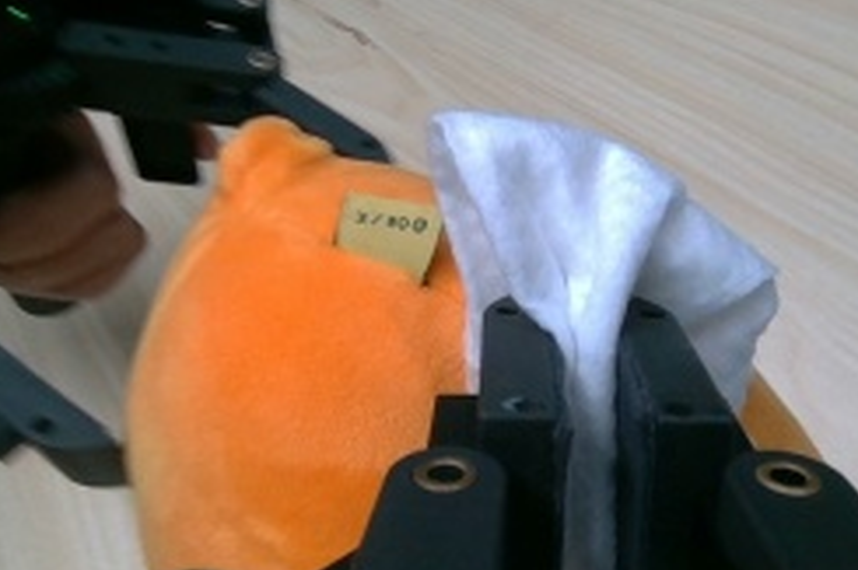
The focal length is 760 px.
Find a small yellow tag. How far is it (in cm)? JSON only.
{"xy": [390, 243], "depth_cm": 13.3}
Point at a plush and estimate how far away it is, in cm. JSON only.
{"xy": [281, 386], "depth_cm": 11.4}
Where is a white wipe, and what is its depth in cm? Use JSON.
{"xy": [579, 229], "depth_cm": 11.1}
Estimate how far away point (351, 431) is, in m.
0.107
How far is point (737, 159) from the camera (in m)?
0.278
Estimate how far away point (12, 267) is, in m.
0.213
